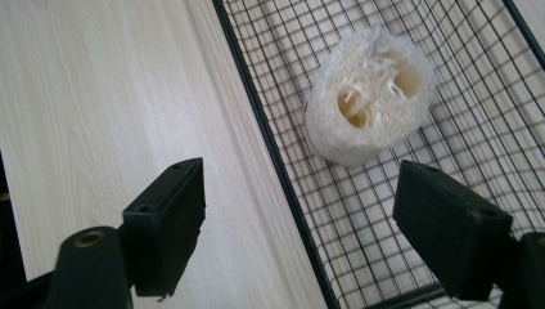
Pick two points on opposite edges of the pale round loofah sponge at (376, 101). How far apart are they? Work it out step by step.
Physical size ≈ 5.9 cm
Endpoints: (317, 80), (423, 119)
Apparent size = sqrt((423 - 317)^2 + (119 - 80)^2) = 113 px
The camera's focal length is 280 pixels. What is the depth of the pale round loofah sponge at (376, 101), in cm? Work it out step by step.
Distance from the camera = focal length * physical size / apparent size = 280 * 5.9 / 113 = 14.6 cm
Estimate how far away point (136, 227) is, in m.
0.07
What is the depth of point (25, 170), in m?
0.25
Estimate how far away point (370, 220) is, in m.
0.21
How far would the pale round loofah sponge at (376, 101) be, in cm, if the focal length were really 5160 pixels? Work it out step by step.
Distance from the camera = focal length * physical size / apparent size = 5160 * 5.9 / 113 = 269.4 cm
